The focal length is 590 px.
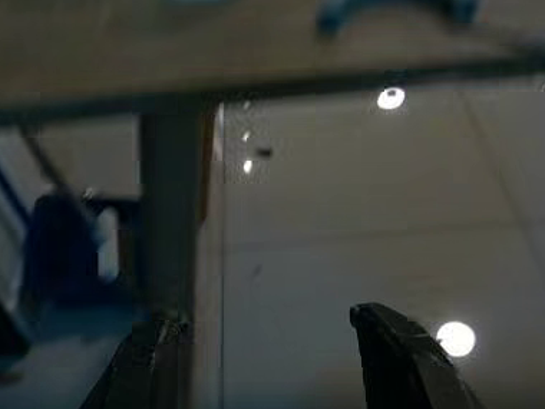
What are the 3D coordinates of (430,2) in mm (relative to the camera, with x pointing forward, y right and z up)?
(309, 78, 100)

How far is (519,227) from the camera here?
1103 millimetres

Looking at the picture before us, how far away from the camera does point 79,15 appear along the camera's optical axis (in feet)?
1.091

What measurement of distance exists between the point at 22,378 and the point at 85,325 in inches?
5.40

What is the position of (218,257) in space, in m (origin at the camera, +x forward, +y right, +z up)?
(1.098, -0.101, -0.100)

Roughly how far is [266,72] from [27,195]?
881mm

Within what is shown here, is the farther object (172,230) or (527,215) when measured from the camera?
(527,215)

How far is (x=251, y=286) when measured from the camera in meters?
1.049

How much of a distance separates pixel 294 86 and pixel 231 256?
0.833 meters

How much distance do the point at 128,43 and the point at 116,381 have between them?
0.256 metres

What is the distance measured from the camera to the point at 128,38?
0.311 metres

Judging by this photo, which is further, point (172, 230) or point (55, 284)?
point (55, 284)

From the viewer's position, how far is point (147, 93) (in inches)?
11.05

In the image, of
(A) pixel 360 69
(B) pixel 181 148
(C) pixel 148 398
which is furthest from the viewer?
(B) pixel 181 148

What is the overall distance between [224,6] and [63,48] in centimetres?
8.8

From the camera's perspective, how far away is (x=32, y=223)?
3.384 feet

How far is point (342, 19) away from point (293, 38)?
26mm

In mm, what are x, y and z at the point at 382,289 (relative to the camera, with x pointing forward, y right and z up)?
(1027, 188, -147)

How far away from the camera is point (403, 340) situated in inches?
3.69

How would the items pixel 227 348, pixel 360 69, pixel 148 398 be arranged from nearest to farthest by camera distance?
pixel 148 398 → pixel 360 69 → pixel 227 348

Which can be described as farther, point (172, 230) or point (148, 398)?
point (172, 230)

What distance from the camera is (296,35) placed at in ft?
0.980

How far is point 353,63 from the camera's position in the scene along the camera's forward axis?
280mm
